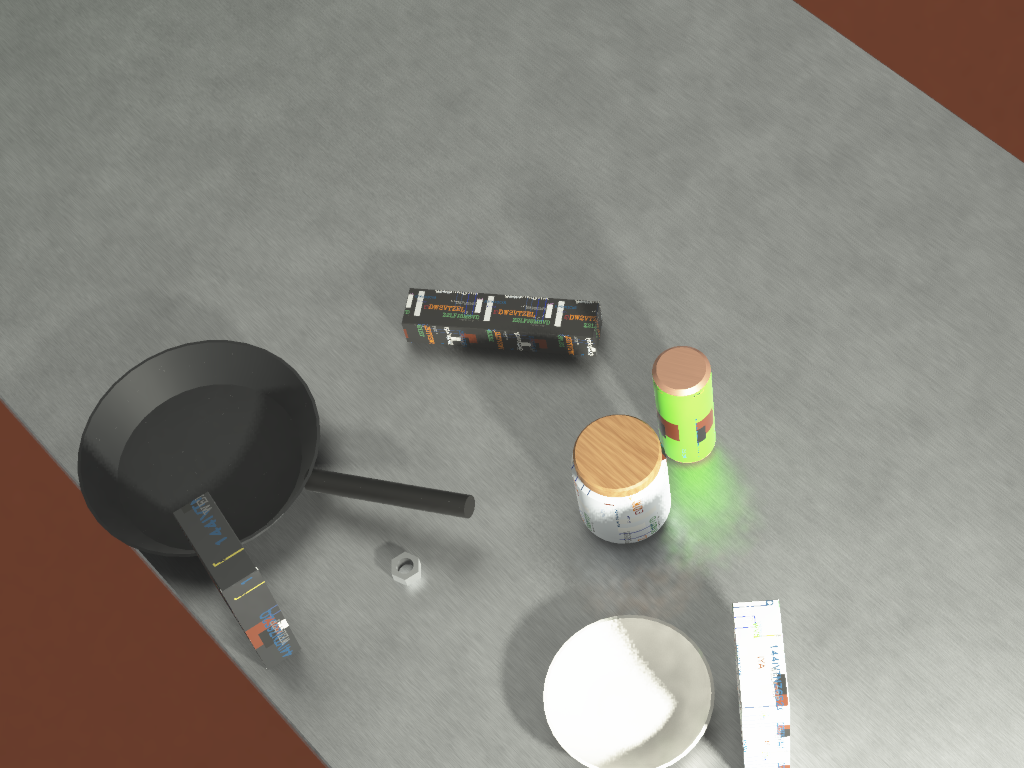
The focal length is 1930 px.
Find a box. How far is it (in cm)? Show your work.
Position in the image: (762, 684)
Edges: (737, 687), (786, 682)
Apparent span = sqrt((786 - 737)^2 + (687 - 682)^2) = 49 px
Physical span ≈ 3.9 cm
Depth = focal length * physical span / apparent span = 1930 * 3.9 / 49 = 153.6 cm
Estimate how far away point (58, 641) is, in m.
2.674
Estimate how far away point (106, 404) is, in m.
1.911
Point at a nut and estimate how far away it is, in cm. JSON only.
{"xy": [404, 561], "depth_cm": 181.8}
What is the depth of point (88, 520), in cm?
276.8
